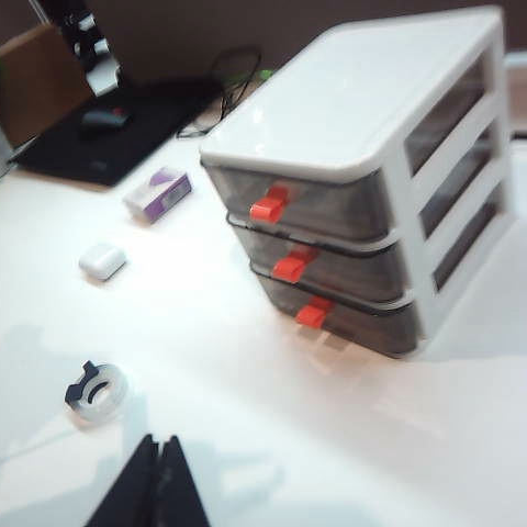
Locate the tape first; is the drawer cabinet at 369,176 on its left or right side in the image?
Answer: Right.
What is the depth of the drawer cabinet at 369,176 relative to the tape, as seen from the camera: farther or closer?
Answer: Closer.
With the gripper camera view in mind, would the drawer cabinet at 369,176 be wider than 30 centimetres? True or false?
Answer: False.
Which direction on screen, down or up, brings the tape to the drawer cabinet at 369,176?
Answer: Up.
